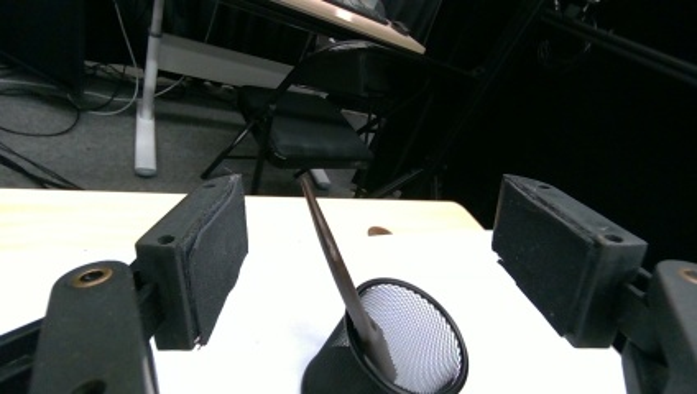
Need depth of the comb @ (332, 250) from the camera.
That's 142 millimetres.
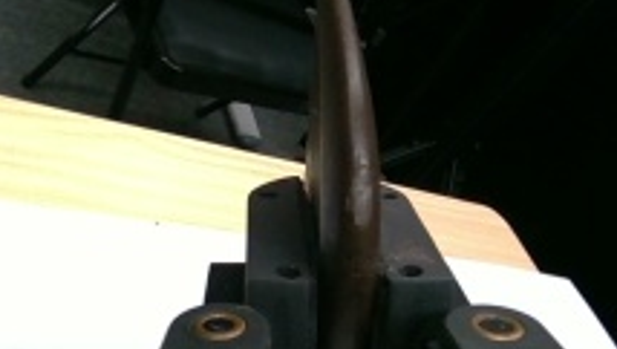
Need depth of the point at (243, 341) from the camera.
That's 72 millimetres.
